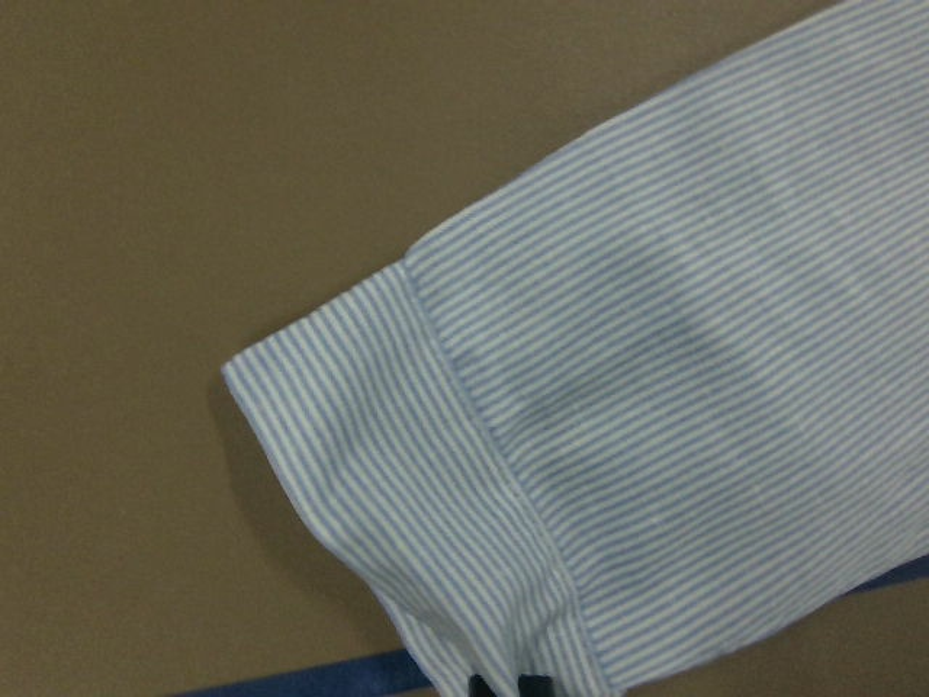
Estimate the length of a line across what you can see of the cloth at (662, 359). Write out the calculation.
Real size: about 12.3 cm
Opposite edges: (556, 152), (796, 618)
Size in the image = sqrt((796 - 556)^2 + (618 - 152)^2) = 524 px
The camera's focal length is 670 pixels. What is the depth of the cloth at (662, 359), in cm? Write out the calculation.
Depth = focal length * real size / size in the image = 670 * 12.3 / 524 = 15.7 cm
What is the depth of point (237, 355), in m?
0.140
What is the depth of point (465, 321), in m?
0.150
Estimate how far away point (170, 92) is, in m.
0.140
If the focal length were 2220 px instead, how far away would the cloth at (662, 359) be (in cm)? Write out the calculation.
Depth = focal length * real size / size in the image = 2220 * 12.3 / 524 = 52.1 cm
